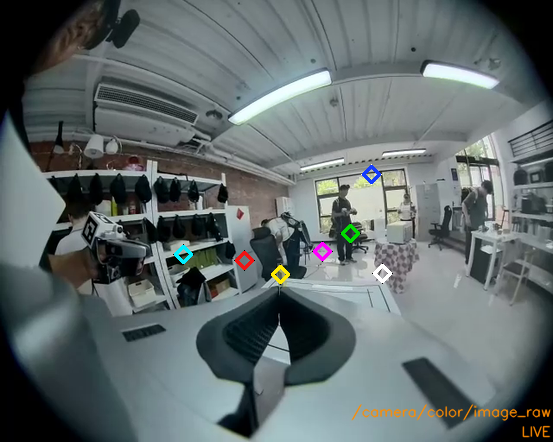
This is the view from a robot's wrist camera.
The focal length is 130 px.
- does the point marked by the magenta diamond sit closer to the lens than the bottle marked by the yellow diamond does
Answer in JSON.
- {"estimate": false}
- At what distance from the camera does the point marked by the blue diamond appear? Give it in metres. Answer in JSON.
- {"estimate_m": 4.45}
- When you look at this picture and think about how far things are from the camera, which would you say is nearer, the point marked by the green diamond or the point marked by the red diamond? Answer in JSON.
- {"estimate": "point marked by the red diamond"}
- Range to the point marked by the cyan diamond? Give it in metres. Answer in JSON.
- {"estimate_m": 1.60}
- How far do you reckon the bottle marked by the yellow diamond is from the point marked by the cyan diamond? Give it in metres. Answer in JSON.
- {"estimate_m": 1.53}
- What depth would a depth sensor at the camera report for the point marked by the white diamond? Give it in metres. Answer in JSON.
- {"estimate_m": 2.08}
